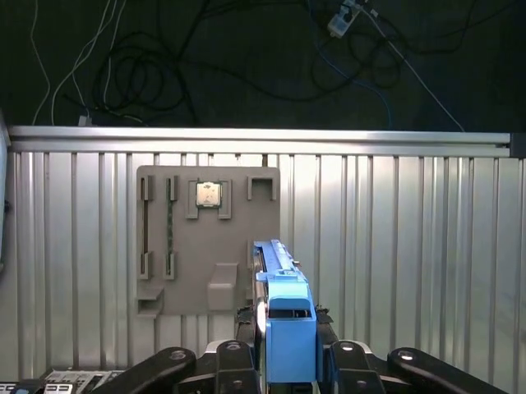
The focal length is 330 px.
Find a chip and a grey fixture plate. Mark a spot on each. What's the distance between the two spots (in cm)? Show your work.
Chip: at (207, 194), depth ≈ 45.6 cm
Grey fixture plate: at (206, 247), depth ≈ 47.1 cm
Difference across the image ≈ 7.6 cm
Depth difference = 47.1 - 45.6 = 1.5 cm
Total distance = sqrt(difference across the image^2 + depth difference^2) = sqrt(7.6^2 + 1.5^2) = 7.7 cm
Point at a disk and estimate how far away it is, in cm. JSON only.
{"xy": [283, 315], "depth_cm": 13.8}
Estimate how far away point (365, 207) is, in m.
0.488
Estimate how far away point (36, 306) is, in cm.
47.1
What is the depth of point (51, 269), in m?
0.471
